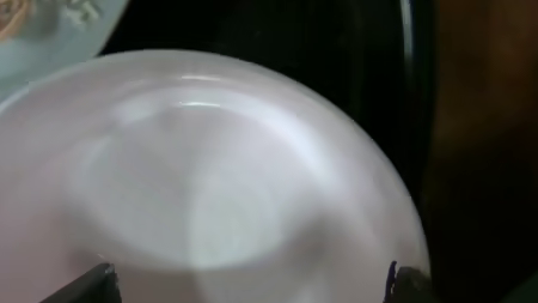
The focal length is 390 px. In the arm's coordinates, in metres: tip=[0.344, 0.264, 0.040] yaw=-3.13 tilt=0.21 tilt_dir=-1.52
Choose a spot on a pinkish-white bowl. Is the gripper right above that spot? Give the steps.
Pinkish-white bowl: at (176, 204)
Where the gripper would land: (256, 220)
Gap right in the picture ≈ -0.028 m
Gap up in the picture ≈ 0.005 m
Picture right, in the arm's axes = (cos(yaw), sin(yaw)) = (cos(-3.13), sin(-3.13)) = (-1.000, -0.012)
Picture up, in the arm's axes = (-sin(yaw), cos(yaw)) = (0.012, -1.000)
Move = gap right × picture right + gap up × picture up = -0.028 × (-1.000, -0.012) + 0.005 × (0.012, -1.000) = (0.028, -0.005) m
Target = tip + move = (0.344, 0.264) + (0.028, -0.005) = (0.372, 0.259) m
Distance to move = √(0.028² + (-0.005)²) = 0.028 m
Lined up (within 0.02 m)? 0.028 ≥ 0.02, so no
